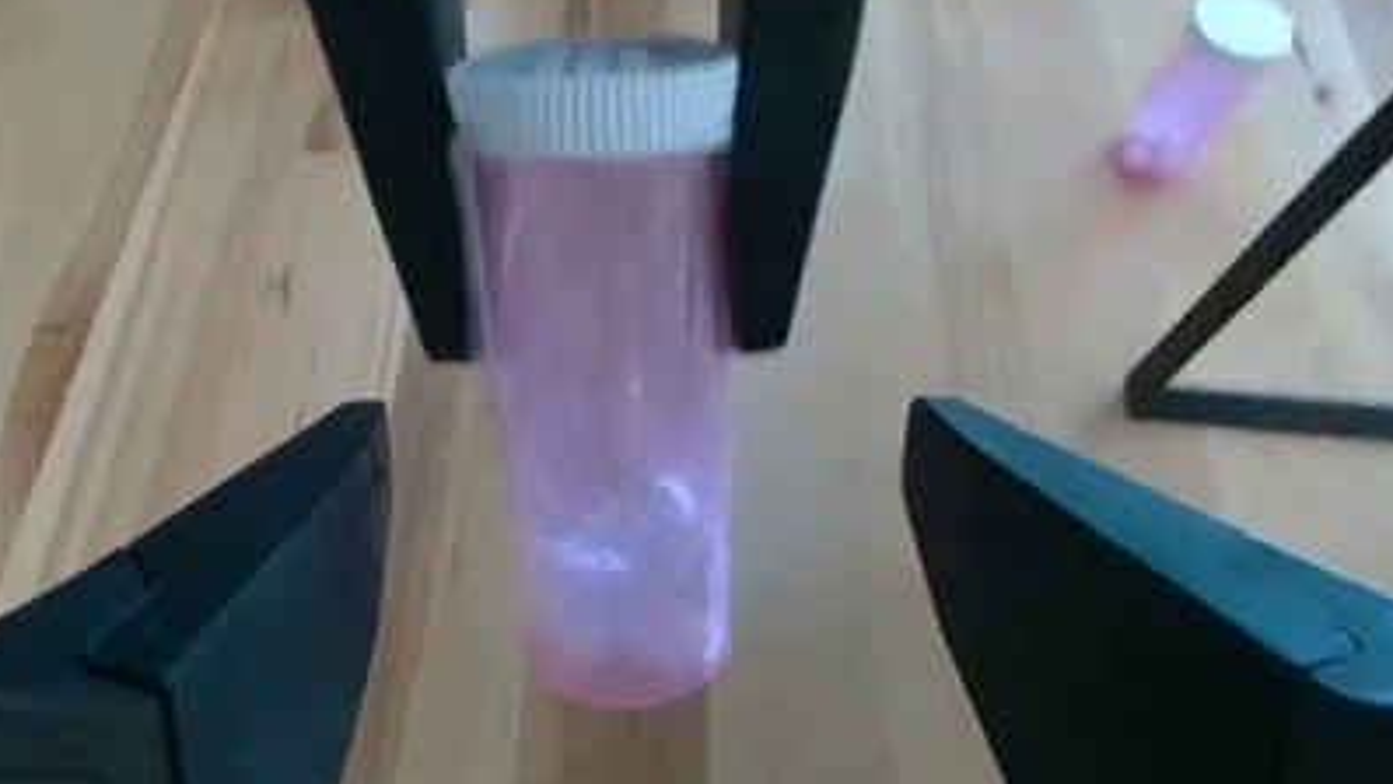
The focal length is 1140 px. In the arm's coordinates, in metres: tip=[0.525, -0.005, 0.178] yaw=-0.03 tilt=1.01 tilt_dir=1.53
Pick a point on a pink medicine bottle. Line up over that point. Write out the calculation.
Pink medicine bottle: at (593, 407)
Where the gripper would land: (651, 529)
Gap right in the image ≈ -0.007 m
Gap up in the image ≈ 0.008 m
Image right, in the arm's axes = (cos(yaw), sin(yaw)) = (cos(-0.03), sin(-0.03)) = (1.000, -0.030)
Image up, in the arm's axes = (-sin(yaw), cos(yaw)) = (0.030, 1.000)
Move = gap right · image right + gap up · image up = -0.007 · (1.000, -0.030) + 0.008 · (0.030, 1.000) = (-0.007, 0.008) m
New position = tip + move = (0.525, -0.005) + (-0.007, 0.008) = (0.518, 0.003) m
Length of the move = √((-0.007)² + 0.008²) = 0.011 m
Already lined up (within 0.02 m)? 0.011 < 0.02, so yes
